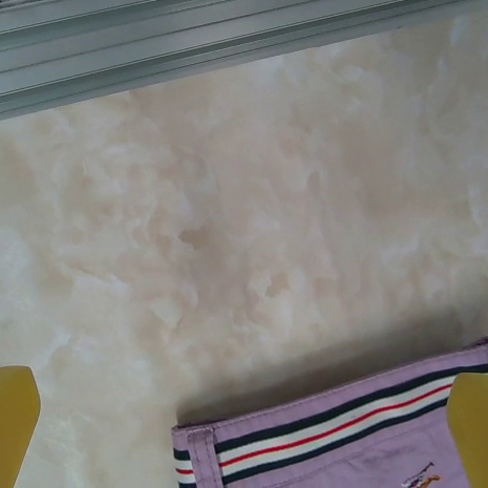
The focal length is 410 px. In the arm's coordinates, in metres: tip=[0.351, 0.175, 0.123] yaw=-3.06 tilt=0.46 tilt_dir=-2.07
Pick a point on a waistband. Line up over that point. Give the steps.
Waistband: at (353, 420)
Where the gripper would land: (183, 293)
Gap right in the picture ≈ 0.079 m
Gap up in the picture ≈ -0.061 m
Picture right, in the arm's axes = (cos(yaw), sin(yaw)) = (cos(-3.06), sin(-3.06)) = (-0.997, -0.082)
Picture up, in the arm's axes = (-sin(yaw), cos(yaw)) = (0.082, -0.997)
Move = gap right × picture right + gap up × picture up = 0.079 × (-0.997, -0.082) + (-0.061) × (0.082, -0.997) = (-0.084, 0.054) m
Goal = tip + move = (0.351, 0.175) + (-0.084, 0.054) = (0.267, 0.229) m
Length of the move = √((-0.084)² + 0.054²) = 0.100 m
Lined up before moving (within 0.02 m)? 0.100 ≥ 0.02, so no
